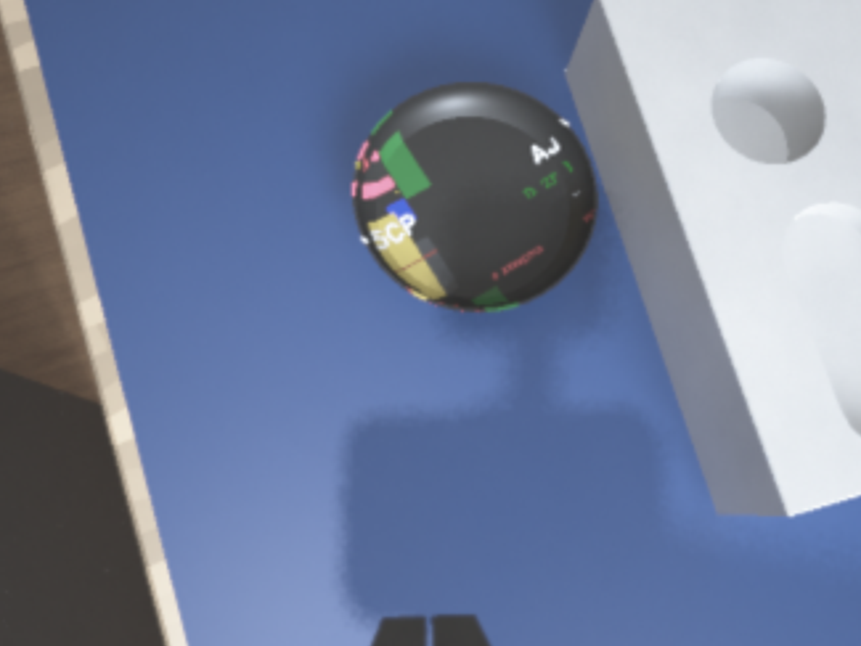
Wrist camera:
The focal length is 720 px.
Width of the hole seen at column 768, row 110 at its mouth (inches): 1.4 inches
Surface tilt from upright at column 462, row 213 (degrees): 90 deg
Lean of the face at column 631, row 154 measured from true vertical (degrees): 0 deg
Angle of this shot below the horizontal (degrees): 75 deg
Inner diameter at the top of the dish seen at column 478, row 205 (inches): 3.3 inches
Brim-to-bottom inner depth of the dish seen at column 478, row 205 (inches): 0.4 inches
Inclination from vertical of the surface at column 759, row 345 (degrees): 90 deg
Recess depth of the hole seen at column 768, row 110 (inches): 0.9 inches
